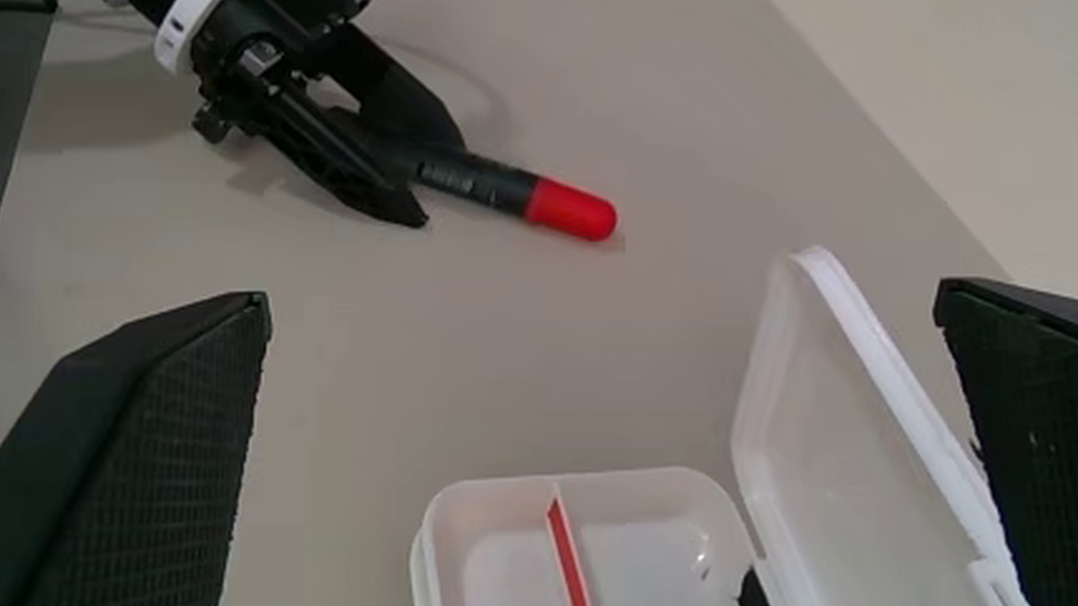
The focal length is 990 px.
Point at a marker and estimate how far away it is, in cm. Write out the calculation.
Location: (481, 179)
Edge pixels: (372, 145), (615, 226)
Size in the image = √((615 - 372)² + (226 - 145)²) = 256 px
Actual size ≈ 9.8 cm
Distance from the camera = focal length × actual size / size in the image = 990 × 9.8 / 256 = 37.9 cm
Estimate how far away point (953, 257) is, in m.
0.411
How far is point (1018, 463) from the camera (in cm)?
8.8
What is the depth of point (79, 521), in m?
0.062
